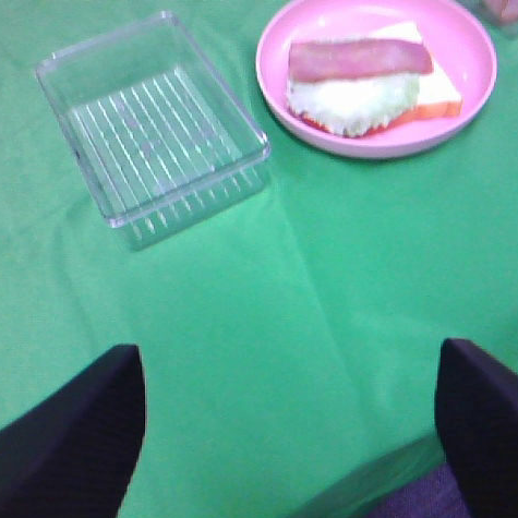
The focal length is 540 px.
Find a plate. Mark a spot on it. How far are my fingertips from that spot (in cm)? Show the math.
Where the fingertips would meet: pixel (287, 379), depth ≈ 12.1 cm
Plate: pixel (456, 37), depth ≈ 50.6 cm
Ahead = object depth - fingertip depth = 50.6 - 12.1 = 38.5 cm
Right of the fingertips ≈ 15.7 cm
Down from the fingertips ≈ -21.9 cm
Distance = √(ahead² + right² + down²) = √(38.5² + 15.7² + (-21.9)²) = 47.0 cm
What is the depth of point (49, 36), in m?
0.559
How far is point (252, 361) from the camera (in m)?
0.365
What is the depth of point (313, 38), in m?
0.524
